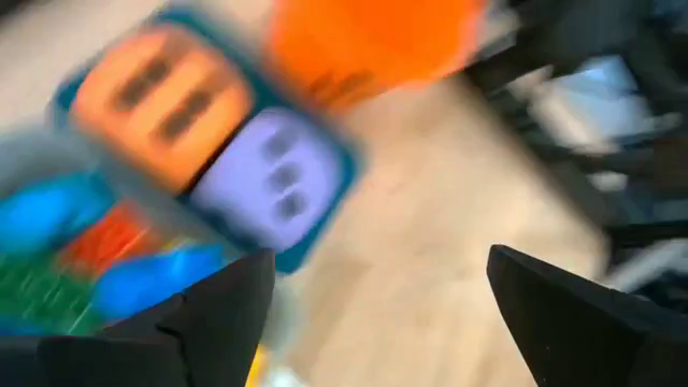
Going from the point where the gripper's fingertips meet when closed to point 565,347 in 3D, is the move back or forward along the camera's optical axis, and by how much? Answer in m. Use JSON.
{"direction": "back", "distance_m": 0.036}

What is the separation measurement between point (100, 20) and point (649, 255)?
2.396 feet

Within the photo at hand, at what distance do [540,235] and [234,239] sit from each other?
17.02 inches

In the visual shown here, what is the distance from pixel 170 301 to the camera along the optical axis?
0.230ft

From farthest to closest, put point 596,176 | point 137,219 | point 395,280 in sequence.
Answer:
point 596,176 > point 395,280 > point 137,219

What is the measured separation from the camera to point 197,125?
21.8 cm

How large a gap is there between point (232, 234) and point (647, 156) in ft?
1.68

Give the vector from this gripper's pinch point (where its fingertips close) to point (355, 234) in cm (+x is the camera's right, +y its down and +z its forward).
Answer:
(-0.2, 1.9, 24.1)

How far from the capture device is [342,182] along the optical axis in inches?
10.90

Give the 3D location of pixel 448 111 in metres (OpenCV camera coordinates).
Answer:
(0.131, -0.110, 0.447)

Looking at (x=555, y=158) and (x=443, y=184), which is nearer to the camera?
(x=443, y=184)

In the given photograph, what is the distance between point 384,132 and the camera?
0.39 meters

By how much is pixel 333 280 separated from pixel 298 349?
68 mm

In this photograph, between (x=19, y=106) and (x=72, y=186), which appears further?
(x=19, y=106)

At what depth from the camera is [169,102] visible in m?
0.21

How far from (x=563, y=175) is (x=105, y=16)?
58.8 cm

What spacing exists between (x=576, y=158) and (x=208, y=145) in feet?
1.59

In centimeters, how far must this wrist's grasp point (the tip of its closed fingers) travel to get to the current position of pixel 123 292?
13.7

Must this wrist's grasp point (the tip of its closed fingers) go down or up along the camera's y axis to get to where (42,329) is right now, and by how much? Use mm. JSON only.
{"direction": "down", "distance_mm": 47}

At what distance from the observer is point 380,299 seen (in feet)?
1.15

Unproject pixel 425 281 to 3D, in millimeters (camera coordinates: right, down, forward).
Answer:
(86, 92, 382)

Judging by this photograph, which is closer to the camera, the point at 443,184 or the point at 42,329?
the point at 42,329

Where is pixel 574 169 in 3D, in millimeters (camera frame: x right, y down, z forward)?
(352, -43, 534)

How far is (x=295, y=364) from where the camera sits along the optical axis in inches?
11.79

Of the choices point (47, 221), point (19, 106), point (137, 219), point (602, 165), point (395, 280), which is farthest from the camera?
point (602, 165)

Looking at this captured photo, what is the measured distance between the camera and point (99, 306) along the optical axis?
0.570ft

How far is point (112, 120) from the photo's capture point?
0.20 metres
